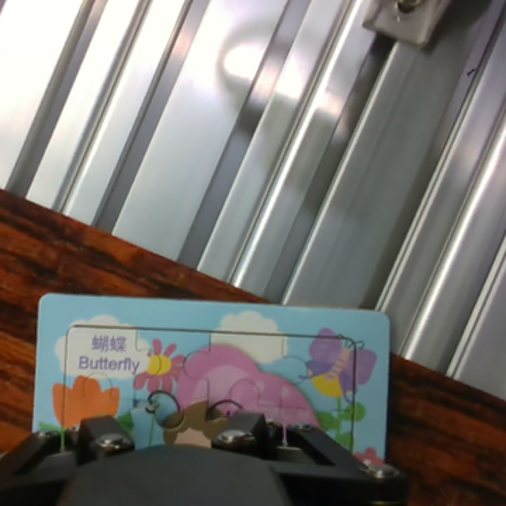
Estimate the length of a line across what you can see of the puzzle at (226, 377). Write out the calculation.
Actual span: about 14.8 cm
Endpoints: (36, 367), (387, 386)
Span in pixels = sqrt((387 - 36)^2 + (386 - 367)^2) = 352 px
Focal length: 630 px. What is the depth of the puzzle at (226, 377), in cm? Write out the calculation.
Depth = focal length * actual span / span in pixels = 630 * 14.8 / 352 = 26.5 cm
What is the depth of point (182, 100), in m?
0.273
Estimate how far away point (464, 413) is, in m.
0.273
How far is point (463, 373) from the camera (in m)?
0.274
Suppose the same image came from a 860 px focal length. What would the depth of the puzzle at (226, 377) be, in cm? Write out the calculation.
Depth = focal length * actual span / span in pixels = 860 * 14.8 / 352 = 36.2 cm
